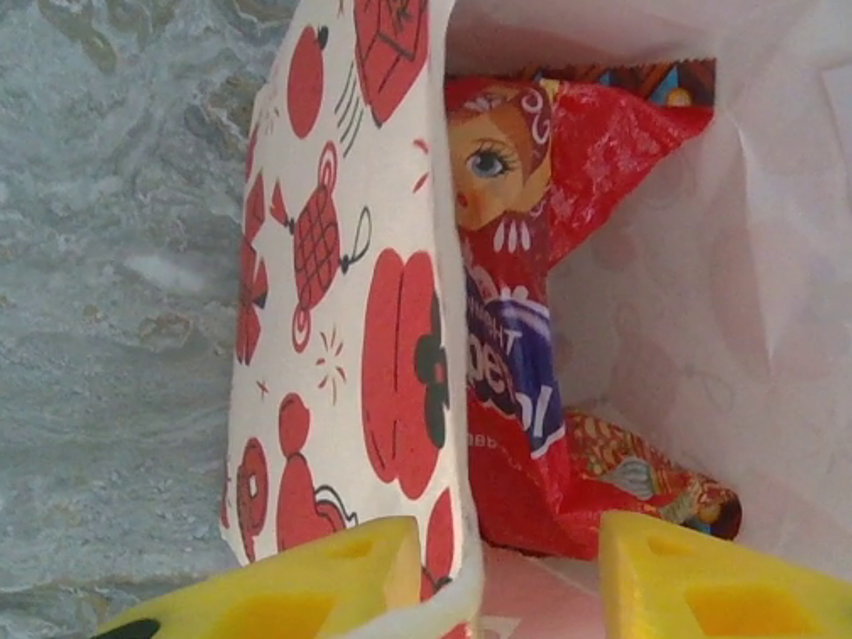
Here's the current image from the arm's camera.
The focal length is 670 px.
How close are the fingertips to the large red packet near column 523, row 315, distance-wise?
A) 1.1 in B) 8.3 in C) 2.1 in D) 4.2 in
D
